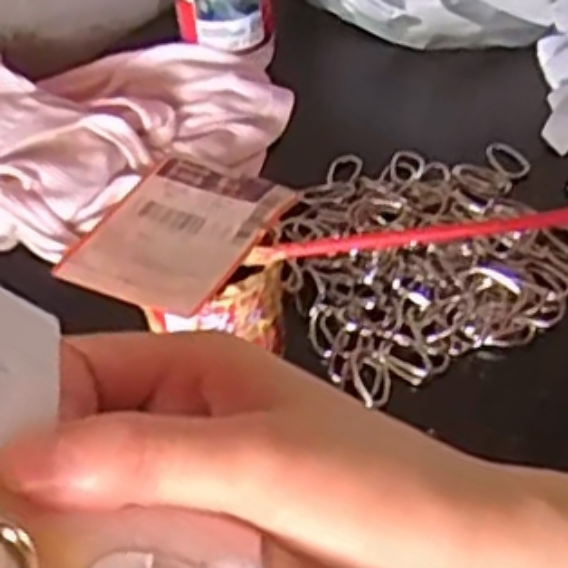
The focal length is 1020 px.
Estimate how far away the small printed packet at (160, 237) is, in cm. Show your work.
Edges: (53, 274), (296, 195)
Physical span ≈ 12.2 cm
Span in the image = √((296 - 53)² + (274 - 195)²) = 256 px
Depth = focal length · physical span / span in the image = 1020 · 12.2 / 256 = 48.6 cm
